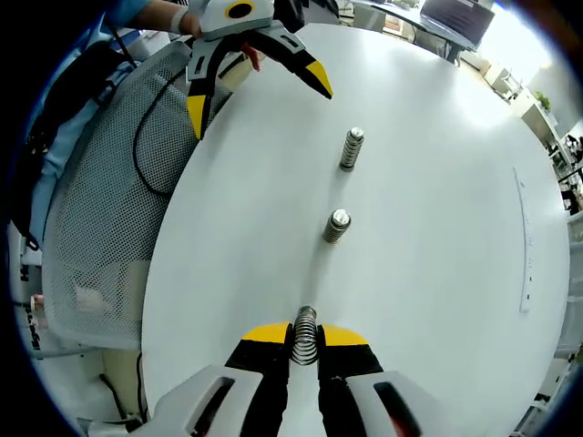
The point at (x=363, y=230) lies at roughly 0.18 m from the camera.
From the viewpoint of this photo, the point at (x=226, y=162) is 0.21 m away.
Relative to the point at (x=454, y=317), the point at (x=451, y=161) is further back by 0.04 m.
